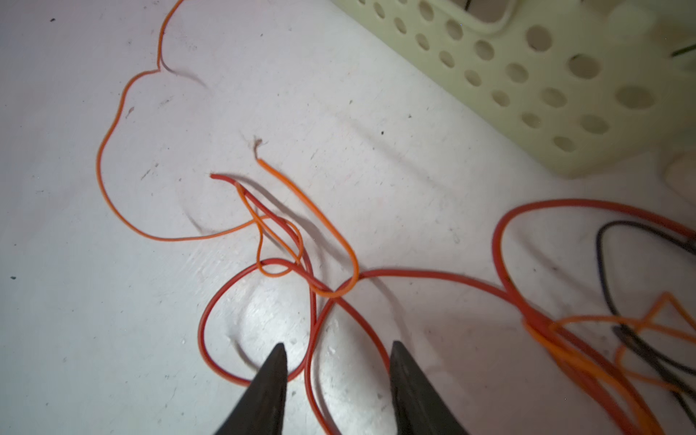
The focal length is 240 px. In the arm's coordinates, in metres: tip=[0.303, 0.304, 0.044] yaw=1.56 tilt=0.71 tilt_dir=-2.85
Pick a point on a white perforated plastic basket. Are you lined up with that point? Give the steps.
White perforated plastic basket: pixel (574, 74)
Going straight down, the gripper lands at: (347, 334)
Offset right in the image ≈ 0.081 m
Offset up in the image ≈ 0.084 m
Image right, in the arm's axes = (cos(yaw), sin(yaw)) = (cos(1.56), sin(1.56)) = (0.011, 1.000)
Image up, in the arm's axes = (-sin(yaw), cos(yaw)) = (-1.000, 0.011)
Move = offset right × image right + offset up × image up = 0.081 × (0.011, 1.000) + 0.084 × (-1.000, 0.011) = (-0.083, 0.082) m
Target = tip + move = (0.303, 0.304) + (-0.083, 0.082) = (0.220, 0.386) m
Length of the move = √((-0.083)² + 0.082²) = 0.117 m
Lined up (within 0.02 m)? 0.117 ≥ 0.02, so no
